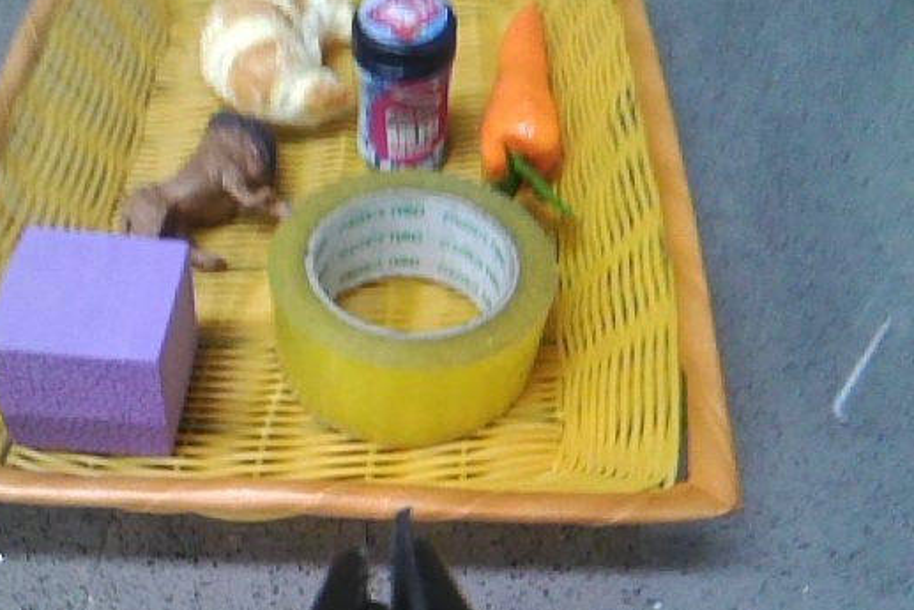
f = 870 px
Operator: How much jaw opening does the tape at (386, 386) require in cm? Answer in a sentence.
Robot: It's about 10.5 cm across.
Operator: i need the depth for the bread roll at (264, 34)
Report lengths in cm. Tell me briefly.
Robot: Somewhere near 43.5 cm.
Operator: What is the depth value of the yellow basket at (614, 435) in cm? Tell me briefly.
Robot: Estimated at 31.5 cm.
